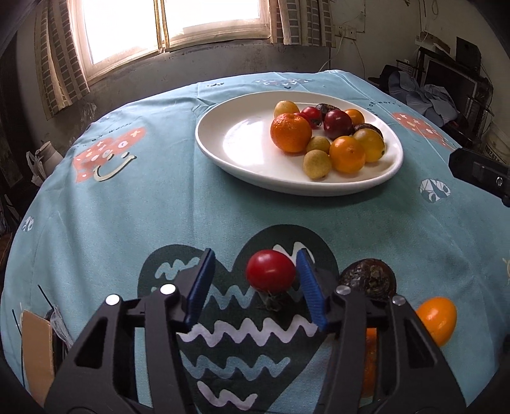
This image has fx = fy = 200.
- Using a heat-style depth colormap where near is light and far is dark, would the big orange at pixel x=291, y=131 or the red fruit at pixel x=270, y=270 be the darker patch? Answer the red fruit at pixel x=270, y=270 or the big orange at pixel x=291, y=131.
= the big orange
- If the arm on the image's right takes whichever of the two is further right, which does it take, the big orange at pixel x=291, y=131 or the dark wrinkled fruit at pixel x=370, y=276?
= the dark wrinkled fruit
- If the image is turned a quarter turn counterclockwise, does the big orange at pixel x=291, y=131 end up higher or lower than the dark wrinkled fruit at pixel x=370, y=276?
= lower
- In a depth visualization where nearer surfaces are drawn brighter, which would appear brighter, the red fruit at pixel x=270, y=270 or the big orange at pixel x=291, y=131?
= the red fruit
